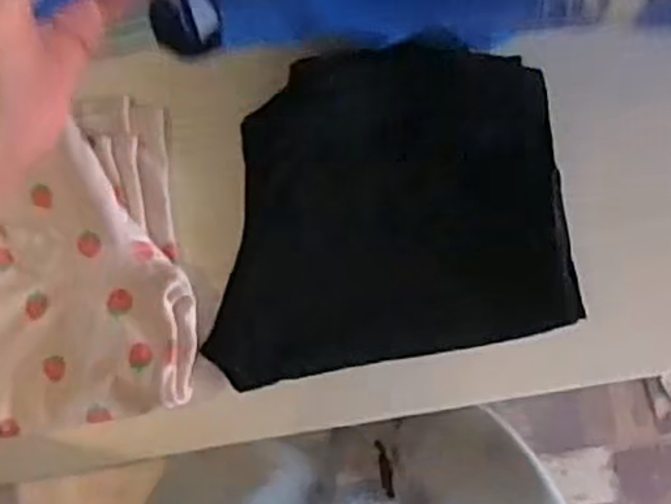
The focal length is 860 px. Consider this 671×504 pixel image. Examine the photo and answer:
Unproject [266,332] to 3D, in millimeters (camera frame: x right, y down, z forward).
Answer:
(-53, 61, 670)

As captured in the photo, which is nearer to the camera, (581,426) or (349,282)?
(349,282)

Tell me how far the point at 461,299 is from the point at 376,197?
0.328ft

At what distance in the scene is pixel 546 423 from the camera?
59.29 inches

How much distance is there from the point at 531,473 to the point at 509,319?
9.28 inches

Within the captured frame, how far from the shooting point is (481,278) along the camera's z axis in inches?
25.34

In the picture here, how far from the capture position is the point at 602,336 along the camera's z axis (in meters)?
0.72

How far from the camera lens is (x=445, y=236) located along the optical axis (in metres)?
0.65

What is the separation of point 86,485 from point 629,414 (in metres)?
1.05

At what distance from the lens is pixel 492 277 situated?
2.103 feet

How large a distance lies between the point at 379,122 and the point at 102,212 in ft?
0.75

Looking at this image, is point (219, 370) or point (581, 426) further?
point (581, 426)

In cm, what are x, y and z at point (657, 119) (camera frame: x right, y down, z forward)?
(25.6, -10.5, 68.1)

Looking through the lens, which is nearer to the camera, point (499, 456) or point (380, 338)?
point (380, 338)

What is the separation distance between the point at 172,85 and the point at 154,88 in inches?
0.59

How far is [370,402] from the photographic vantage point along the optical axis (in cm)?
74.8

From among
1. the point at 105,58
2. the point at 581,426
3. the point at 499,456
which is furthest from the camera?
the point at 581,426

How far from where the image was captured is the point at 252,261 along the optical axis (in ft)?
2.22

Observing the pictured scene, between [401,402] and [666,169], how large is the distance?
290mm

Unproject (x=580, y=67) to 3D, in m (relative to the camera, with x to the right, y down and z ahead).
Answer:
(0.197, -0.149, 0.687)

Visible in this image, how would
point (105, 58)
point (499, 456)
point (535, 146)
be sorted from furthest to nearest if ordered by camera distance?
point (499, 456)
point (105, 58)
point (535, 146)

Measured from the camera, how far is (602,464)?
1.52 m

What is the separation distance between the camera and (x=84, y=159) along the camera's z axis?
0.67m
